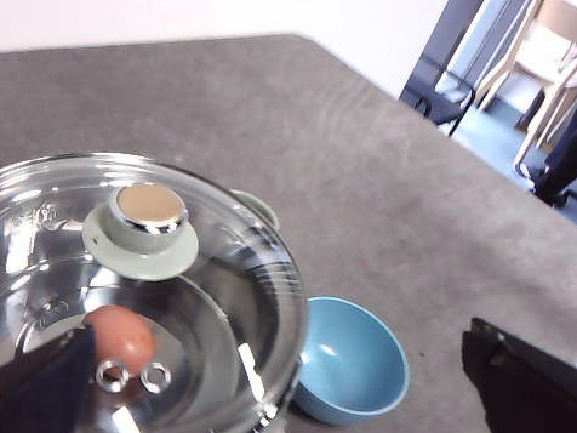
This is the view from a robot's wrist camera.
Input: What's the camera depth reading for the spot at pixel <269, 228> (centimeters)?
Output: 44.3 cm
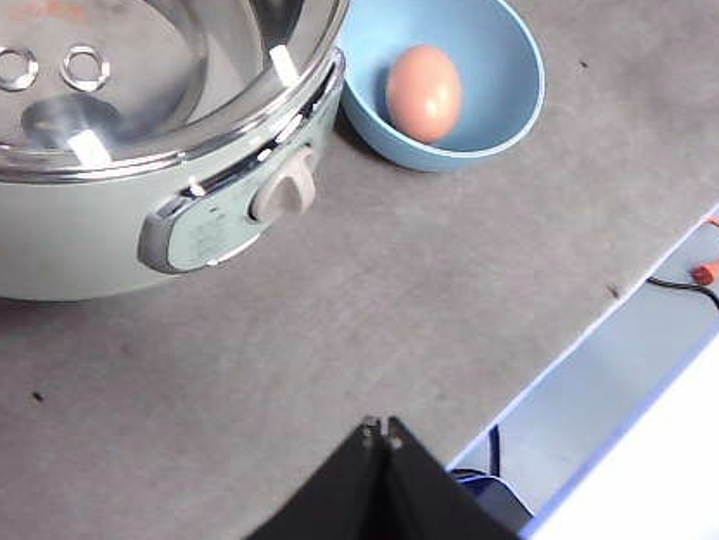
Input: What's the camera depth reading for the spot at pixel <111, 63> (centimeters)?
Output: 40.4 cm
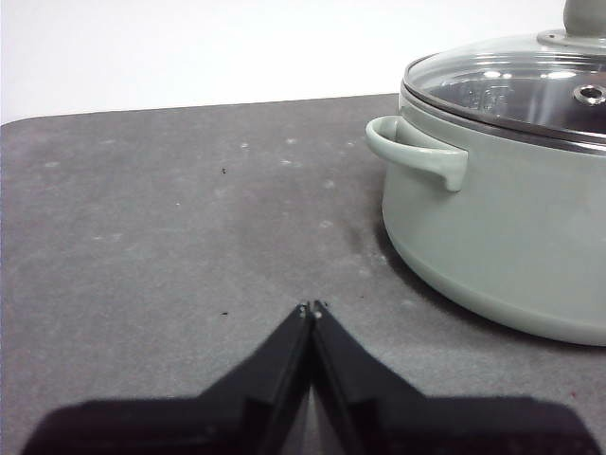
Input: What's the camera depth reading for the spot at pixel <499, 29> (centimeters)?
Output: 77.0 cm
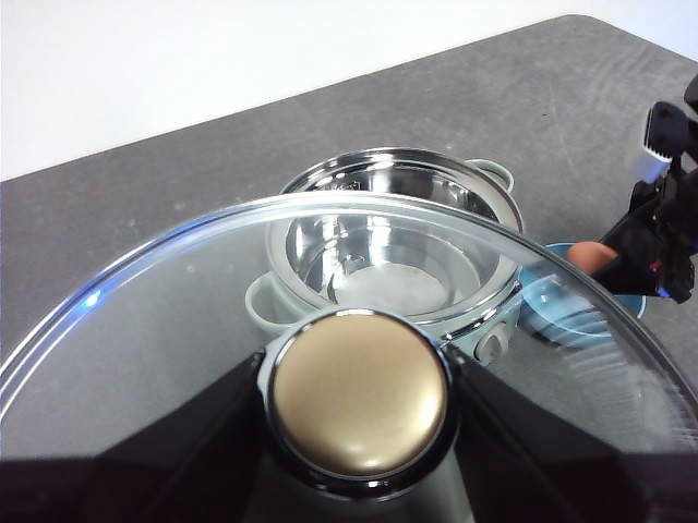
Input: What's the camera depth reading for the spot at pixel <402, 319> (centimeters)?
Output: 11.4 cm
